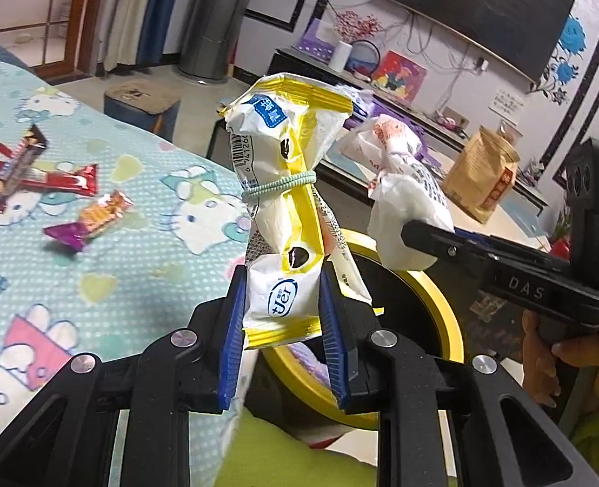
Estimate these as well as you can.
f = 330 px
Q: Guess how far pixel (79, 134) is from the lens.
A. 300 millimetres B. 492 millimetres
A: A
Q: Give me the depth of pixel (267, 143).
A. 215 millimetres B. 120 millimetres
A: B
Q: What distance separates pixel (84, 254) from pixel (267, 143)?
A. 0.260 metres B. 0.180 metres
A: B
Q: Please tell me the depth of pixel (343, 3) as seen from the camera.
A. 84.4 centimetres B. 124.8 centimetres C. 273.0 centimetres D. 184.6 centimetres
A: D
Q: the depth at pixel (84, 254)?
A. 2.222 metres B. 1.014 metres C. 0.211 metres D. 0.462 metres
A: C
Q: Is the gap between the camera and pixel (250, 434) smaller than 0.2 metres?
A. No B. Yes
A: A
